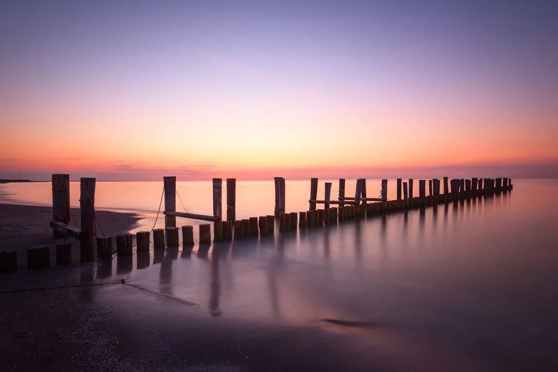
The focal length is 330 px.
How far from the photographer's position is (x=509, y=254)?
10211 mm

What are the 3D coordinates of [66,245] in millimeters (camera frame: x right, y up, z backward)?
(-4542, -1262, -6945)

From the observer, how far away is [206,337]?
4.08 metres

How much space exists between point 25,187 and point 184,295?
76.2 metres

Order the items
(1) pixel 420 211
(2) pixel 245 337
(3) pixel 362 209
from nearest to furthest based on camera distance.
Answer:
(2) pixel 245 337, (3) pixel 362 209, (1) pixel 420 211

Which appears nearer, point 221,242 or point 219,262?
point 219,262

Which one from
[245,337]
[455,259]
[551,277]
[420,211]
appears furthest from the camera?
[420,211]

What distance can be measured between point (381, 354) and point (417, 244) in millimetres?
8574

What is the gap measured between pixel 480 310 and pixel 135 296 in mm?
5774

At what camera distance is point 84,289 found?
5578 millimetres

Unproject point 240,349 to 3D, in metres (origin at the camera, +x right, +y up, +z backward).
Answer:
(-0.45, -1.92, -3.83)

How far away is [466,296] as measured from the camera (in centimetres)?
615

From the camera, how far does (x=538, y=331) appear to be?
187 inches

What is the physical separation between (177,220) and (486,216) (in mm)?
18236

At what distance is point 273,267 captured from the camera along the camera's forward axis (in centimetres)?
795

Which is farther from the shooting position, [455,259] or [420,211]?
[420,211]

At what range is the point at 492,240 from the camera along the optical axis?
41.1 ft

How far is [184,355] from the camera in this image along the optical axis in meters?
3.66

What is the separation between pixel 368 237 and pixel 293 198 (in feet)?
80.6

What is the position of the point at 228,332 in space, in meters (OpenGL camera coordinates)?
(-0.66, -1.92, -4.27)

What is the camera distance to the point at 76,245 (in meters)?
9.07

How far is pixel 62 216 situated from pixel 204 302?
585 cm

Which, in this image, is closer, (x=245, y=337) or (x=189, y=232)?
(x=245, y=337)
